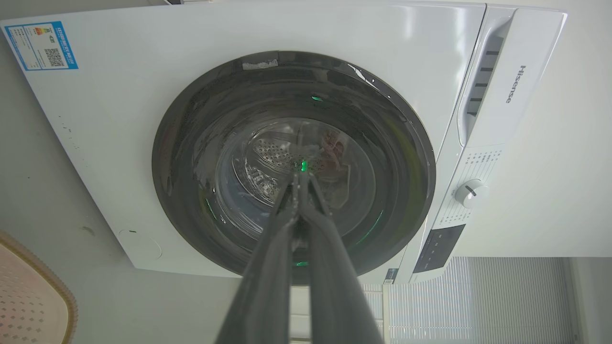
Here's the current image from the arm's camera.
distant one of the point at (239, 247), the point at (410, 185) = The point at (239, 247)
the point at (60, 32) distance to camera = 33.9 cm
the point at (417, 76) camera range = 33.1 cm
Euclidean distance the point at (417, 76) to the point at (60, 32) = 54.7 cm
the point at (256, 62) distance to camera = 31.7 cm
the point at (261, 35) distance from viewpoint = 32.1 cm
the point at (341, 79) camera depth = 31.4 cm
